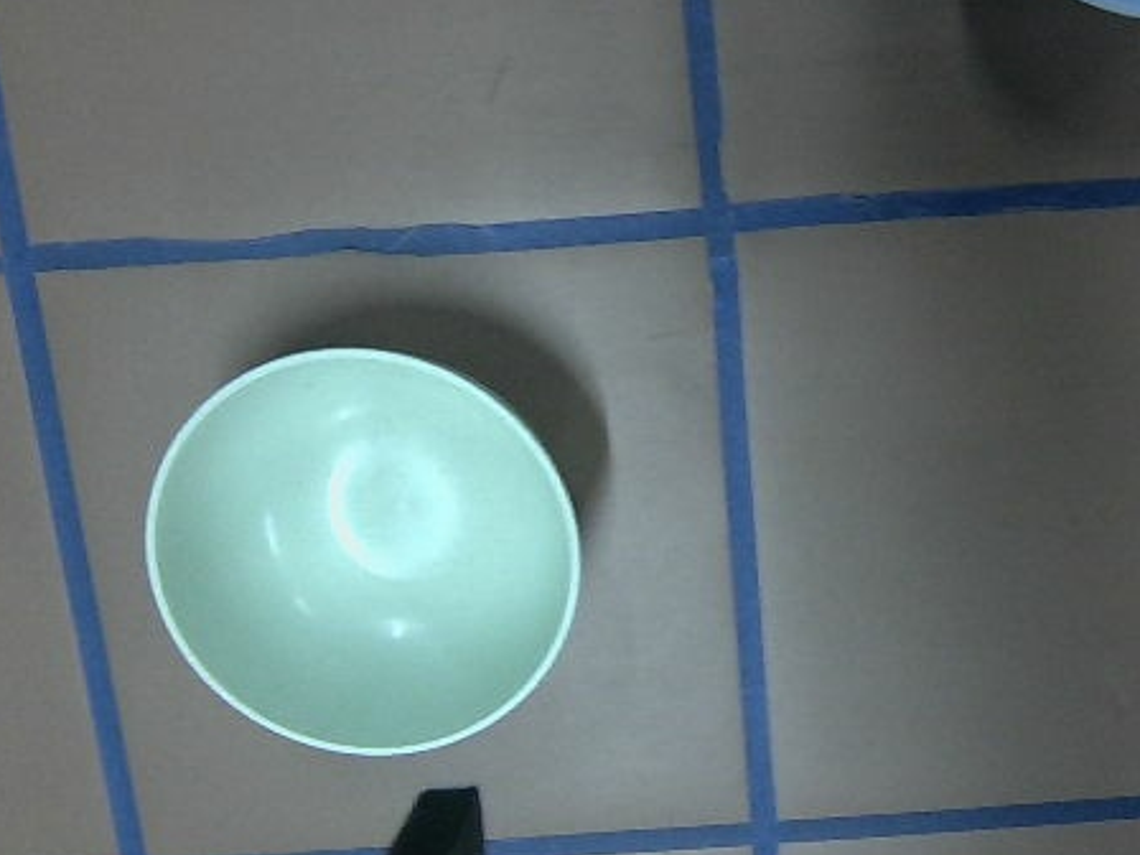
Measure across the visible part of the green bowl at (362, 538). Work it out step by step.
Real size ≈ 13.3 cm
Opposite edges: (362, 349), (362, 751)
Apparent size = 751 - 349 = 402 px
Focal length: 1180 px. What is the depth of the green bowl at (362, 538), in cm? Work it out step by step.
Distance from the camera = focal length * real size / apparent size = 1180 * 13.3 / 402 = 39.0 cm
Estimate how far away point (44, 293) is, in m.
0.411
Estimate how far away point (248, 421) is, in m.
0.382
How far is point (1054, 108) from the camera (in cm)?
40.9
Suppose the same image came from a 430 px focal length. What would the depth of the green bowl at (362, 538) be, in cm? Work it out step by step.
Distance from the camera = focal length * real size / apparent size = 430 * 13.3 / 402 = 14.2 cm
